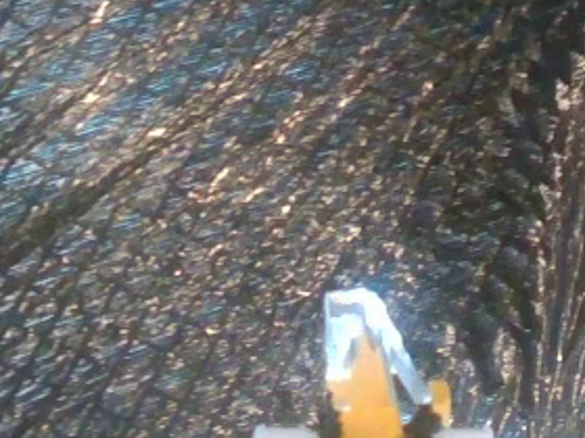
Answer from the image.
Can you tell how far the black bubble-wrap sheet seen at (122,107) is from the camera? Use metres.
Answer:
About 0.307 m
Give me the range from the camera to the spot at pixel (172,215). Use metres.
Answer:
About 0.310 m
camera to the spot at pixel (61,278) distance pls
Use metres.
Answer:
About 0.305 m
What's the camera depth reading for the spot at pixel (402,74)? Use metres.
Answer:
About 0.320 m
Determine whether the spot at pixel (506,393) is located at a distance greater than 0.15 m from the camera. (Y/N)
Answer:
Y
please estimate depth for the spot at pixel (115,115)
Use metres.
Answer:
About 0.307 m
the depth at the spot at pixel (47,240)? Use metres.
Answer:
About 0.304 m
